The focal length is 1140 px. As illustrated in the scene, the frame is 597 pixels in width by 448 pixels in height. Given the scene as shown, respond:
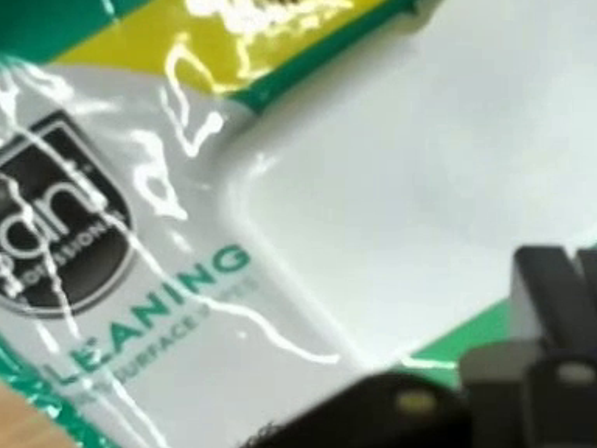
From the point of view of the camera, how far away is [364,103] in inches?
7.56

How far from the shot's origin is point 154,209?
20.2 cm

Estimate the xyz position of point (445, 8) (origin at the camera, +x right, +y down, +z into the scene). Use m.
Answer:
(0.024, -0.036, 0.187)

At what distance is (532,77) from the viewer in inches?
7.59

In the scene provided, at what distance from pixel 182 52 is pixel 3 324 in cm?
6.1

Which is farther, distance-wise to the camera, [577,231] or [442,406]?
[577,231]

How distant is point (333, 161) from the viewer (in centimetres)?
19.6

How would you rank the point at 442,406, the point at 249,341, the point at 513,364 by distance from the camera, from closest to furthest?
the point at 442,406 < the point at 513,364 < the point at 249,341

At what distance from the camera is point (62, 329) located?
21.2 centimetres

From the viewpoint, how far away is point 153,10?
187 mm

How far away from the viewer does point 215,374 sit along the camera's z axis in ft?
0.718

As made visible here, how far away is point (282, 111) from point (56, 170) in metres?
0.040

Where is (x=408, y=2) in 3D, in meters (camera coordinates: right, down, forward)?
(0.019, -0.037, 0.191)

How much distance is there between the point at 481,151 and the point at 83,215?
0.231ft

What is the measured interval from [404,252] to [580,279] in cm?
5.4

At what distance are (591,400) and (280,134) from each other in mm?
88

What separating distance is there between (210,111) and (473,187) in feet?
0.157

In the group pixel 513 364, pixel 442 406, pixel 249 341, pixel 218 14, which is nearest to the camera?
pixel 442 406

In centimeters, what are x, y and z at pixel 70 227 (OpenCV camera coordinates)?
(-4.0, 0.1, 20.3)

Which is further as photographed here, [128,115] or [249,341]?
[249,341]

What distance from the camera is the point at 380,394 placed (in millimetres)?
120

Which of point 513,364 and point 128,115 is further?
point 128,115

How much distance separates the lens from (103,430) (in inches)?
8.84
